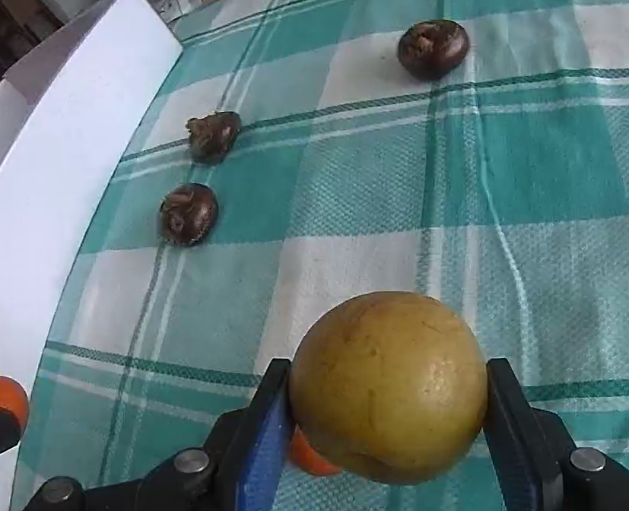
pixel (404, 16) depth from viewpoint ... 315 mm
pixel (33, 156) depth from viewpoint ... 314 mm
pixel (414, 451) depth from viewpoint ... 89 mm
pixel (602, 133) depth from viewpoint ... 197 mm
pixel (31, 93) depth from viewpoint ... 537 mm
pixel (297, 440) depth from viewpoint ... 168 mm
